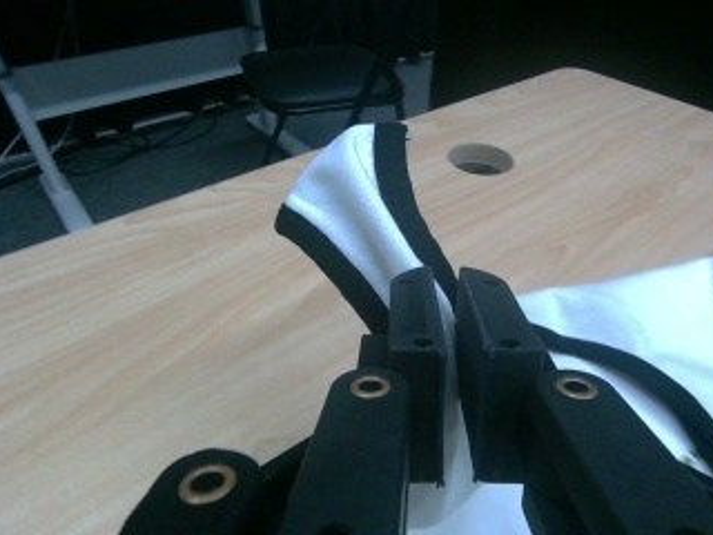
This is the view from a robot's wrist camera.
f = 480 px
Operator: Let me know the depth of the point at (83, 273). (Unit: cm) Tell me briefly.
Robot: The distance between the lens and the point at (83, 273) is 26.9 centimeters.
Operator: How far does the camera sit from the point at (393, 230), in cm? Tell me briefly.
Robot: The distance between the lens and the point at (393, 230) is 10.0 centimeters.
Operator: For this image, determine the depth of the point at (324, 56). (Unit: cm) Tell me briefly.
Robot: The range from the camera to the point at (324, 56) is 127.5 centimeters.
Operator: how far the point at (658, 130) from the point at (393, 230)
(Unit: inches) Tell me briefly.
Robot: The 3D distance between the point at (658, 130) and the point at (393, 230) comes to 16.2 inches.
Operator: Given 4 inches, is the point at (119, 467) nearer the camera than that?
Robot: no
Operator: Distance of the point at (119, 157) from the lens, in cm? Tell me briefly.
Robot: In camera coordinates, the point at (119, 157) has a depth of 179.8 centimeters.
